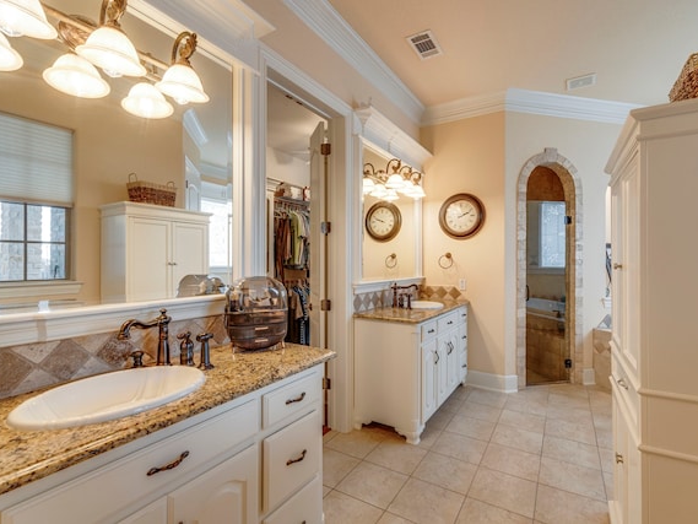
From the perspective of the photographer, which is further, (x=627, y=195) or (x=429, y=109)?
(x=429, y=109)

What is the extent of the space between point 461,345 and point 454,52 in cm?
267

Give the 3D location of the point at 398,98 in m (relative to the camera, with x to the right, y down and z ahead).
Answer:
(0.51, -1.66, 3.34)

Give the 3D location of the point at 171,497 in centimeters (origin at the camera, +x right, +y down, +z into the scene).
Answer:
(-50, 66, 95)

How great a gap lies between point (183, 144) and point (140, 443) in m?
1.29

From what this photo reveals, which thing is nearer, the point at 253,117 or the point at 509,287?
the point at 253,117

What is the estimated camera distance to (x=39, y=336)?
44.8 inches

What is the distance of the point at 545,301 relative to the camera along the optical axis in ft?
13.4

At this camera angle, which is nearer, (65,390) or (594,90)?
(65,390)

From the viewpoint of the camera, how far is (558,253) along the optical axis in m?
3.84

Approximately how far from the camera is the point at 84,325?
123cm

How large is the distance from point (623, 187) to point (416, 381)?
67.9 inches

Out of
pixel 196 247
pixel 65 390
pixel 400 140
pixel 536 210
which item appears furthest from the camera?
pixel 536 210

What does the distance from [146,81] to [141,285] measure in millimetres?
878

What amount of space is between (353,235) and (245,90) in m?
1.26

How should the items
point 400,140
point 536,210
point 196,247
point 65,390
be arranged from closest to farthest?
point 65,390 < point 196,247 < point 400,140 < point 536,210

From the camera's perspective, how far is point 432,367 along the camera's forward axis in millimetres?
2613

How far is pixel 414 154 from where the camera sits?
3.56 metres

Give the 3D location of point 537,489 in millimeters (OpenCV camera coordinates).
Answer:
(1125, 1347, 1912)

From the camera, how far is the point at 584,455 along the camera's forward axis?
223 centimetres

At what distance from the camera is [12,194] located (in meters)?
1.13

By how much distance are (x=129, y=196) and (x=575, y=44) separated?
130 inches

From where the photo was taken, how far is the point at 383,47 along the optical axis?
2.69m
